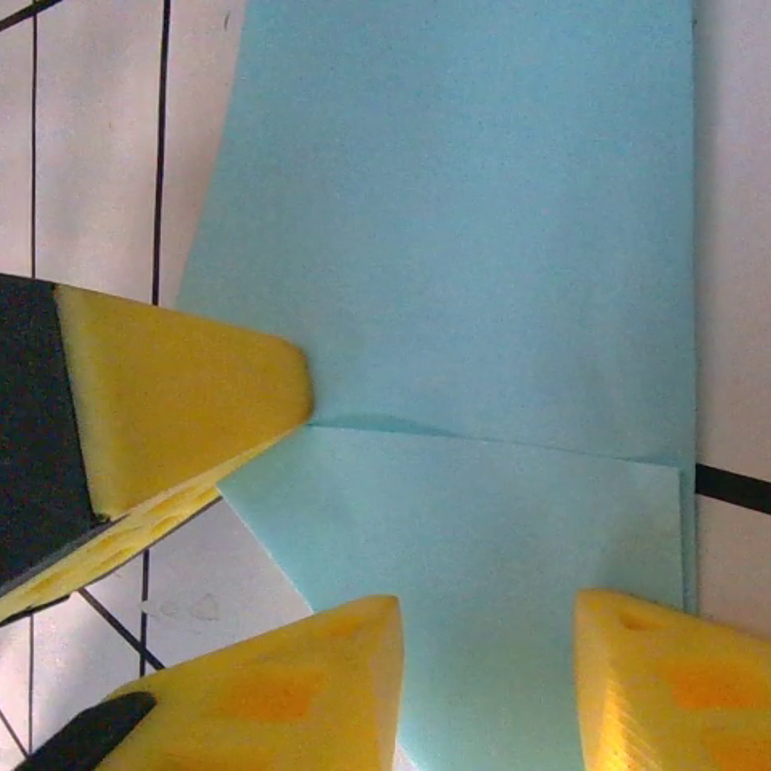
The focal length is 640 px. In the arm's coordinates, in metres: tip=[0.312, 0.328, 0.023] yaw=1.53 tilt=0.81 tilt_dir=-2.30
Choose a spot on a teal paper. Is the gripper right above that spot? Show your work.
Teal paper: pixel (463, 529)
Going straight down, the gripper lands at: (528, 607)
Gap right in the image ≈ -0.013 m
Gap up in the image ≈ 0.011 m
Image right, in the arm's axes = (cos(yaw), sin(yaw)) = (cos(1.53), sin(1.53)) = (0.041, 0.999)
Image up, in the arm's axes = (-sin(yaw), cos(yaw)) = (-0.999, 0.041)
Move = gap right × image right + gap up × image up = -0.013 × (0.041, 0.999) + 0.011 × (-0.999, 0.041) = (-0.012, -0.013) m
New position = tip + move = (0.312, 0.328) + (-0.012, -0.013) = (0.300, 0.315) m
Length of the move = √((-0.012)² + (-0.013)²) = 0.018 m
Lined up (within 0.02 m)? 0.018 < 0.02, so yes
